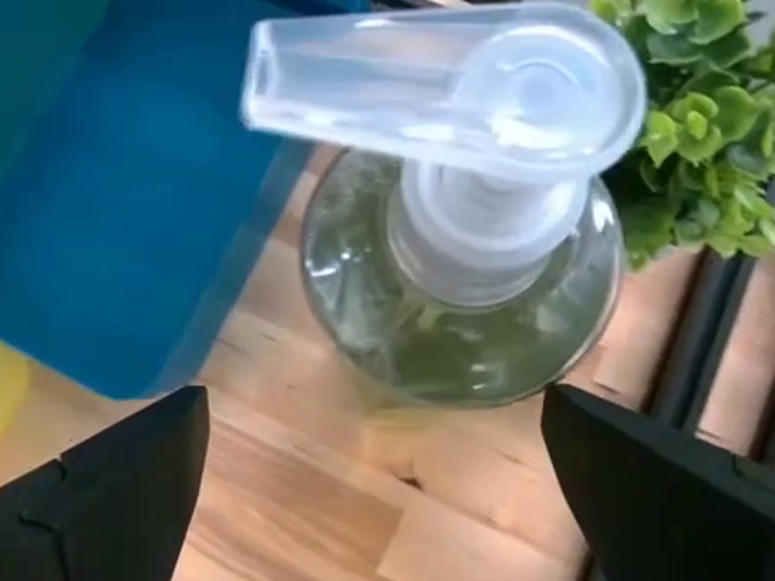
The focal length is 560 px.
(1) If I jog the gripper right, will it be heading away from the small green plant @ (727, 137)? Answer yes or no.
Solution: no
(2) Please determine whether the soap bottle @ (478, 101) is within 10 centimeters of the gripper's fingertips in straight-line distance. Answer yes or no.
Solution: yes
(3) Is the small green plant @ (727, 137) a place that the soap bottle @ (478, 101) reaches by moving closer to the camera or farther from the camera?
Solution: farther
